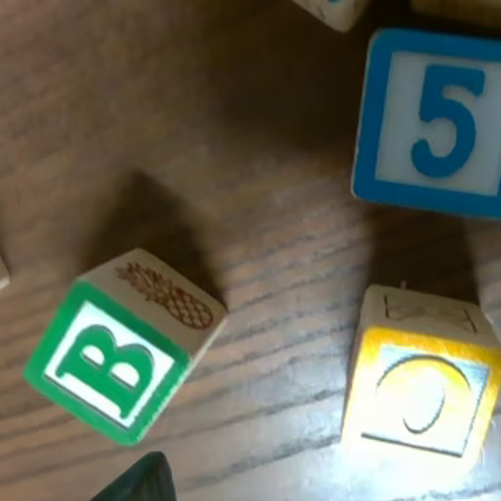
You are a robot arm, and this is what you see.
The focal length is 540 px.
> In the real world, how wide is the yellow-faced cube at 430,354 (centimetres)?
3.0 cm
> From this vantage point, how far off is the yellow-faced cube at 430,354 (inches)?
4.2 in
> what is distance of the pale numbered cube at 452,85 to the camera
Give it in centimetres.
9.3 cm
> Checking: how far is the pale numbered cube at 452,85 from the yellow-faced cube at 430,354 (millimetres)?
51 mm
